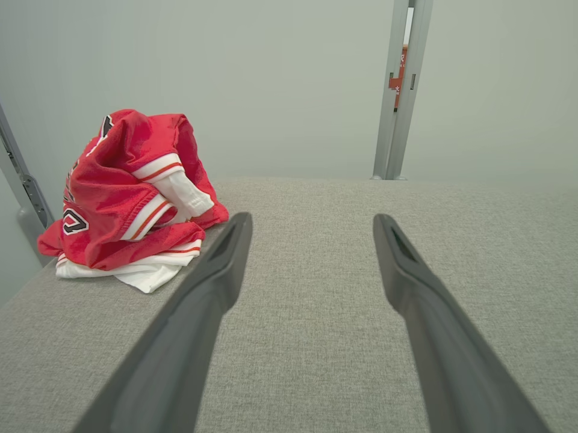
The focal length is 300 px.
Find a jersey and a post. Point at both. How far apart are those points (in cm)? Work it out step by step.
Jersey: pixel (122, 192), depth ≈ 25.4 cm
Post: pixel (407, 92), depth ≈ 70.2 cm
Difference across the image ≈ 48.6 cm
Depth difference = 70.2 - 25.4 = 44.8 cm
Total distance = sqrt(difference across the image^2 + depth difference^2) = sqrt(48.6^2 + 44.8^2) = 66.1 cm
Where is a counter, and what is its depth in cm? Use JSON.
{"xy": [309, 361], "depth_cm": 21.0}
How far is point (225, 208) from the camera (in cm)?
35.8
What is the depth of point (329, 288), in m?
0.265
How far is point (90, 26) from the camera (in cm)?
63.2
